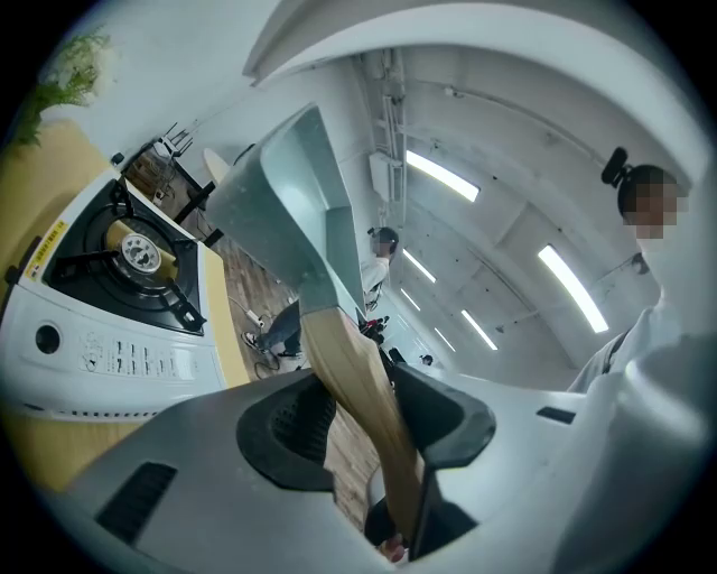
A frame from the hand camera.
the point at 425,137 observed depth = 187.2 cm
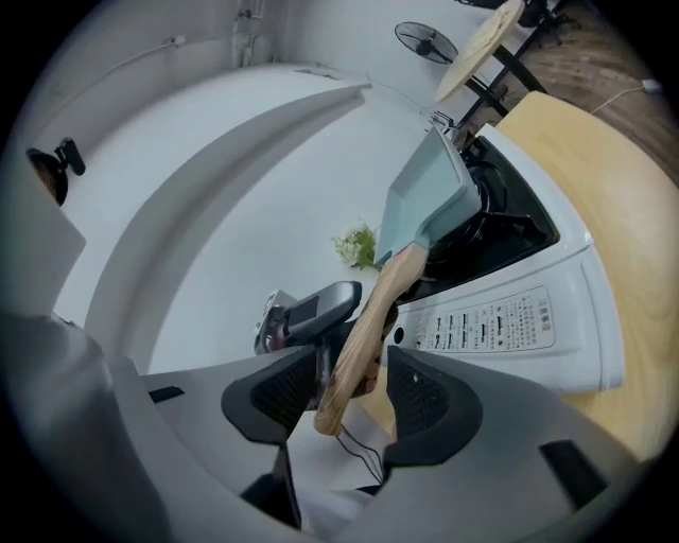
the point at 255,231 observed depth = 46.3 cm
